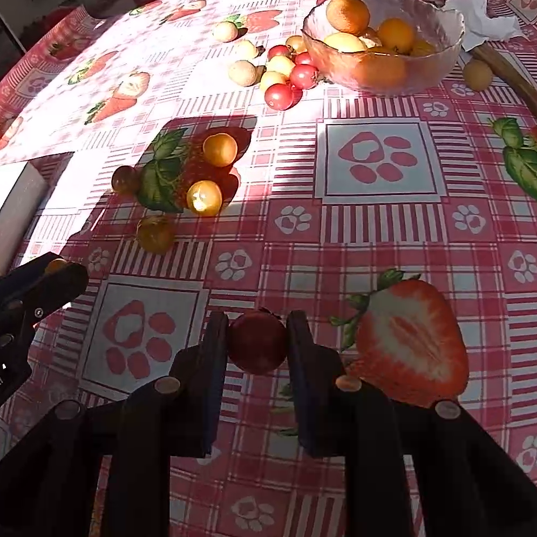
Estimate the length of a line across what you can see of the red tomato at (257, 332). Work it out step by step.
Physical size ≈ 2.3 cm
Opposite edges: (257, 308), (257, 375)
Apparent size = 375 − 308 = 67 px
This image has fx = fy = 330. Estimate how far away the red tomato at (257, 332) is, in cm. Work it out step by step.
Depth = focal length × physical size ÷ apparent size = 330 × 2.3 ÷ 67 = 11.3 cm
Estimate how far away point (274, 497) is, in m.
0.109
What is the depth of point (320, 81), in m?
0.239
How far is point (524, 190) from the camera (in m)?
0.147
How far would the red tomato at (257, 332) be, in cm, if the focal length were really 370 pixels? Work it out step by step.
Depth = focal length × physical size ÷ apparent size = 370 × 2.3 ÷ 67 = 12.7 cm
